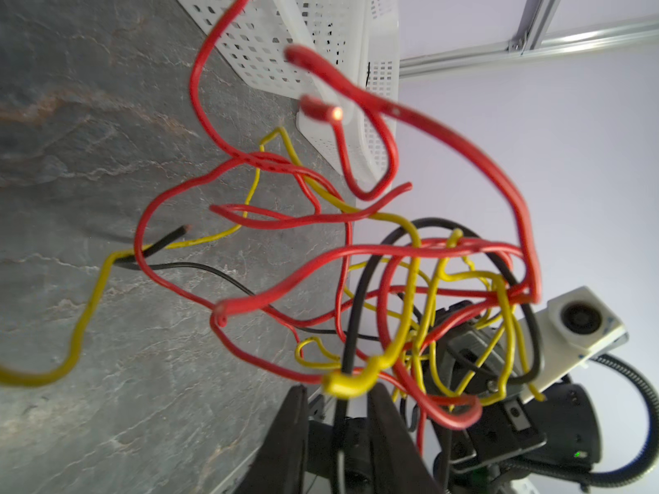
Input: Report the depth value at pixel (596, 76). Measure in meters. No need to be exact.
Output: 0.61 m.
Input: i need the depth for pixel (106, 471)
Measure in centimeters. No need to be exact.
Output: 18 cm.
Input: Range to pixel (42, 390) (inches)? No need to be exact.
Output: 6 in.
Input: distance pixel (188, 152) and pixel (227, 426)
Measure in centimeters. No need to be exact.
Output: 25 cm.
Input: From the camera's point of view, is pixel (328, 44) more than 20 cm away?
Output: Yep.
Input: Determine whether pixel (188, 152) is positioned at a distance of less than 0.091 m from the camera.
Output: Nope.
